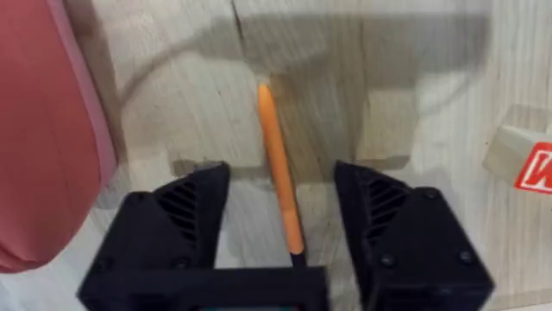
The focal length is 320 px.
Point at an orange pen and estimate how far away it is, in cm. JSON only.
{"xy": [279, 164], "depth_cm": 19.7}
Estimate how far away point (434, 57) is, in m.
0.18
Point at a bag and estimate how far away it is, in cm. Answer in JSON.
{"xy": [43, 130], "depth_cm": 13.6}
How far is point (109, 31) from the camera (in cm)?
17.6
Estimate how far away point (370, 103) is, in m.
0.19
